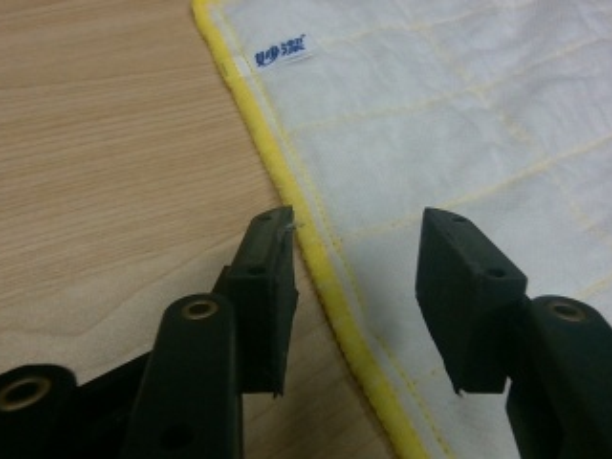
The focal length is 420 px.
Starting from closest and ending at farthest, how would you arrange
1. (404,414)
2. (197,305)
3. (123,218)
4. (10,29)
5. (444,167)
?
(197,305), (404,414), (123,218), (444,167), (10,29)

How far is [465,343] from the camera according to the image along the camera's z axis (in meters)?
0.075

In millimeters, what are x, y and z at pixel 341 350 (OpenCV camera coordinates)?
(10, 33, 113)

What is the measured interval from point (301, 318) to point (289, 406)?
23 mm

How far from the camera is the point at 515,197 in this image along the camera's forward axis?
0.146 m

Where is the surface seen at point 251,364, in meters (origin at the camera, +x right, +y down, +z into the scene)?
(-0.010, 0.024, 0.076)

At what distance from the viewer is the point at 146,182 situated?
13.8 centimetres

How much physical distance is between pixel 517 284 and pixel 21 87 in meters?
0.178

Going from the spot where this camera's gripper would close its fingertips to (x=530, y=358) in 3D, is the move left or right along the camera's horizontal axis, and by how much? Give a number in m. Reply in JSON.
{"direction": "right", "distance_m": 0.022}

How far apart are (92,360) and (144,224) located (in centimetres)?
4.2

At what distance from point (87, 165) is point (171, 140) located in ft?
0.093

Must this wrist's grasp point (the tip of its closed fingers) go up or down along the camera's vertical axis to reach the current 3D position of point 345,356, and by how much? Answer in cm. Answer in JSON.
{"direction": "down", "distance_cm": 2.7}

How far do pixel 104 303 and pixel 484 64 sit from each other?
18.2cm

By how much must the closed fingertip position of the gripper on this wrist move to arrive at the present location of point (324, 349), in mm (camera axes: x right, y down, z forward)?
(-8, 25, 0)

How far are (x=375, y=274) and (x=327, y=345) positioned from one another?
0.027m

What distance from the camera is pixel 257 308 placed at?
74 millimetres

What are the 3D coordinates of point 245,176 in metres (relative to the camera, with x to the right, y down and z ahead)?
(-0.020, -0.018, 0.142)

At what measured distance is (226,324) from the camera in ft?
0.219

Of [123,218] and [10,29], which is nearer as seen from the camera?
[123,218]

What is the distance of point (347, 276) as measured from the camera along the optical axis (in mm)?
125

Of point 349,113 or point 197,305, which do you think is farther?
point 349,113

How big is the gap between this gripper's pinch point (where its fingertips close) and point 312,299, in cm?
1.9

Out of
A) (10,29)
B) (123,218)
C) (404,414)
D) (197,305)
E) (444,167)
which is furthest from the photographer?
(10,29)

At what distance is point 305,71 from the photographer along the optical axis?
0.174 meters

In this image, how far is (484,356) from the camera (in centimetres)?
7.4

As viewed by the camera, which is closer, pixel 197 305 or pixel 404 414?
pixel 197 305

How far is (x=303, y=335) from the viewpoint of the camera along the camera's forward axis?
4.52 inches
